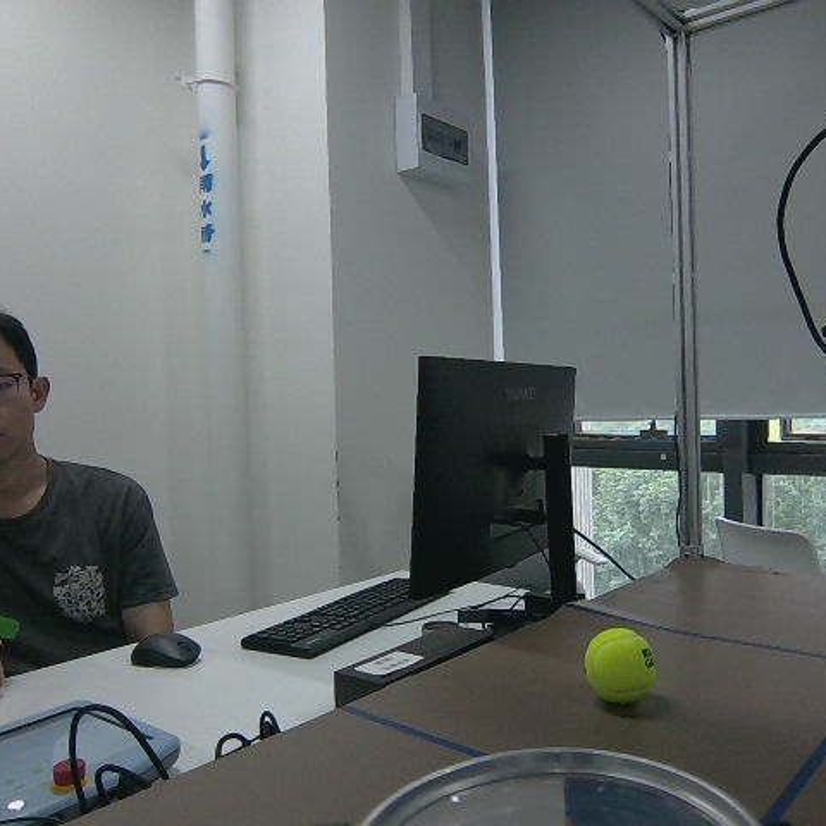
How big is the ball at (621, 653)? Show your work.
Physical size ≈ 6.6 cm
Edge pixels: (621, 628), (621, 702)
Size in the image = 702 - 628 = 74 px
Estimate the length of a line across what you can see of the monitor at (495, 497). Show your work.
Physical size ≈ 32.1 cm
Edge pixels: (493, 574), (501, 361)
Size in the image = sqrt((501 - 493)^2 + (574 - 361)^2) = 213 px
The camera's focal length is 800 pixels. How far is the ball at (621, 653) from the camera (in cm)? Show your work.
Depth = focal length * physical size / size in the image = 800 * 6.6 / 74 = 71.4 cm
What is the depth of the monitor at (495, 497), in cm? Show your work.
Depth = focal length * physical size / size in the image = 800 * 32.1 / 213 = 120.6 cm
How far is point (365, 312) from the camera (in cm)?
249.2
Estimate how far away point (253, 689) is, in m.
1.095
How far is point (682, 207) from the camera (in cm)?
142.3
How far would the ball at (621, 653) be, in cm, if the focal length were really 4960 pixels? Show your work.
Depth = focal length * physical size / size in the image = 4960 * 6.6 / 74 = 442.4 cm
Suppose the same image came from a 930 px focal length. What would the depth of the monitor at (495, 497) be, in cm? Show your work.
Depth = focal length * physical size / size in the image = 930 * 32.1 / 213 = 140.2 cm
